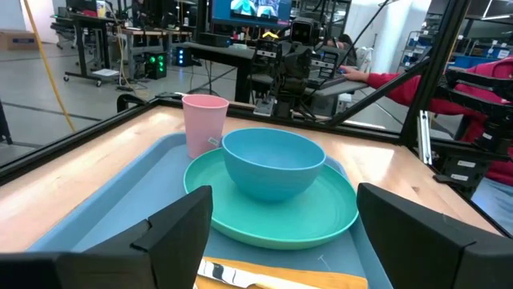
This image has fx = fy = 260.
To get the knife straight ahead of the gripper, up or down in its camera view?

down

Up or down, going by the wrist camera, to point the end effector at the plate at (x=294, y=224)?

down

Is it a move to the right to line the TCP up with the plate? Answer yes or no.

yes

In which lateral direction, left or right, does the tray at (x=145, y=188) sit relative to the gripper?

left

Where does the knife sit laterally compared with the fingertips, in centimeters?

3.0 centimeters left

What lateral offset separates the pink cup from the gripper's fingertips, in centimeters?

10.9 centimeters left

What is the forward (approach-axis) distance from the jaw tips to the tray at (x=145, y=188), in centimeters?

26.0 centimeters

Going 10 centimeters along the direction the fingers point: short of the plate still? Answer yes or no.

yes

